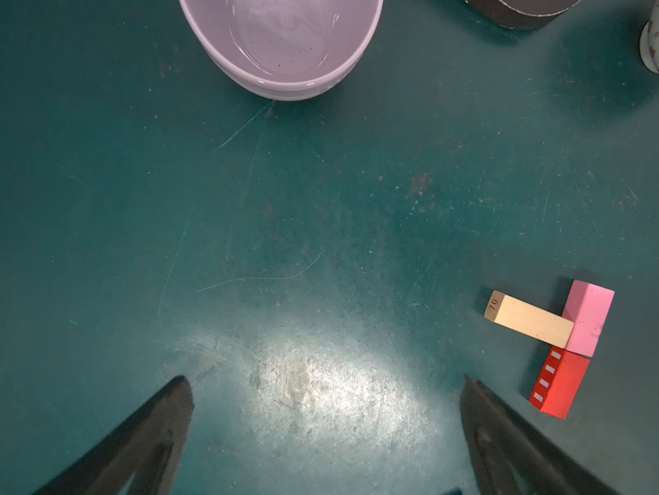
What is the longest measurement of the pink block? Answer in a sentence.
The physical length of the pink block comes to roughly 2.3 inches.

Checking: how far is the pink block from my camera right now? Answer in a sentence.
The pink block sits 9.6 inches from the camera.

